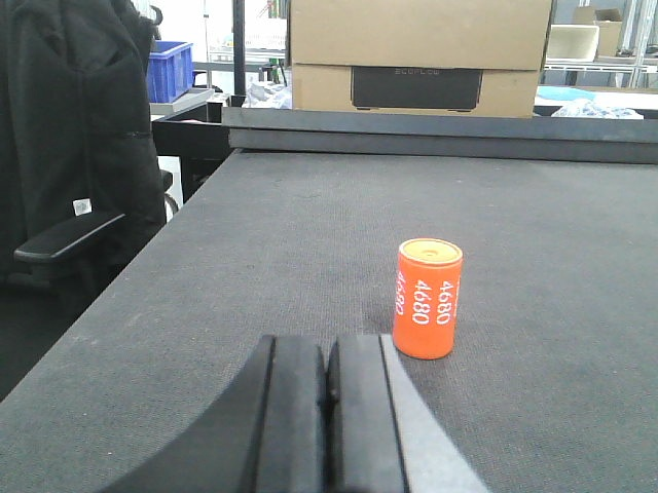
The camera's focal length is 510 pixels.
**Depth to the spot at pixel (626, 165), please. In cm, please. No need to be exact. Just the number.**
92

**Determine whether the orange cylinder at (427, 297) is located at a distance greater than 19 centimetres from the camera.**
Yes

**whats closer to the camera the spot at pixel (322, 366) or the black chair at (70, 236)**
spot at pixel (322, 366)

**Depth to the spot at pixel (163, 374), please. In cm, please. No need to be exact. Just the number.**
35

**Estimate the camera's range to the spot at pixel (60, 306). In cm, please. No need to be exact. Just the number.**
101

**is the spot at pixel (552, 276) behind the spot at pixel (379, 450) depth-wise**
Yes

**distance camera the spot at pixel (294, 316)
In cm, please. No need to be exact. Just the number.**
42

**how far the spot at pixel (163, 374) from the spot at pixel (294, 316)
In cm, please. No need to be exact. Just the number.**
12

